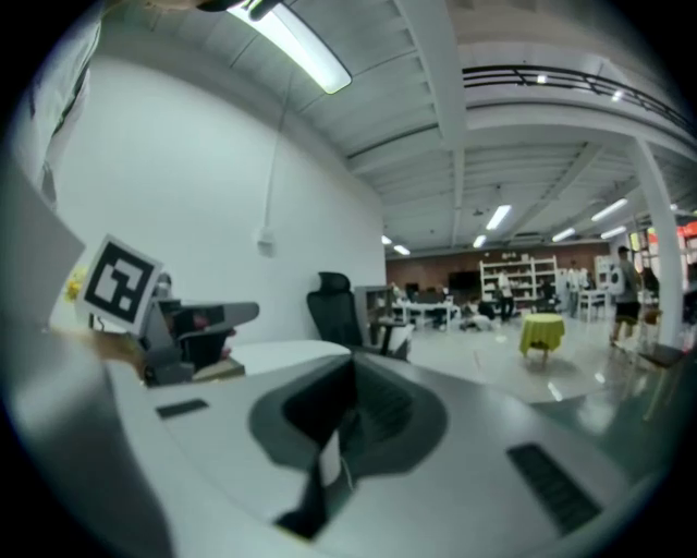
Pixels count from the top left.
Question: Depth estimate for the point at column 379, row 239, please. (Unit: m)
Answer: approximately 2.440m

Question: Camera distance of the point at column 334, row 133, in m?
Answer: approximately 1.385m

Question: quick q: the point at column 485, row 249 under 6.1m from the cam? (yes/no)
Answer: yes

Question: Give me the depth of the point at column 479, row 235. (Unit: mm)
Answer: approximately 3654mm

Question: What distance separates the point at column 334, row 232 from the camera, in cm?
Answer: approximately 148.9cm

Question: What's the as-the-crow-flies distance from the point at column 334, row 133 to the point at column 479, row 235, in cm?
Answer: approximately 425.0cm

